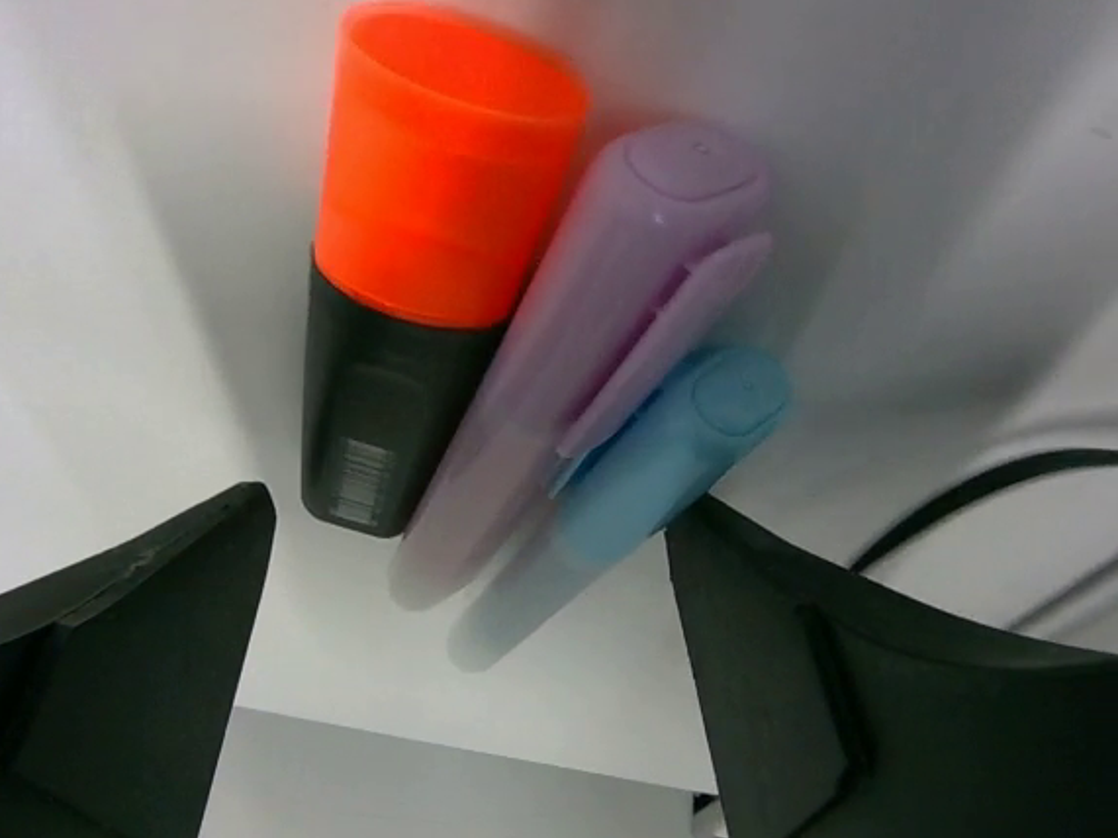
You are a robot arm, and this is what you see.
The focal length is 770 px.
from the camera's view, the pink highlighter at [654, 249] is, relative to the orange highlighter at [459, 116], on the right.
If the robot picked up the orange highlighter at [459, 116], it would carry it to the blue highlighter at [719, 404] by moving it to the right in the frame.
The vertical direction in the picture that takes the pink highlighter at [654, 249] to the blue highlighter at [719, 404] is down.
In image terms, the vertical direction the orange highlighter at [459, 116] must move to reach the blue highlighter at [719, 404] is down.
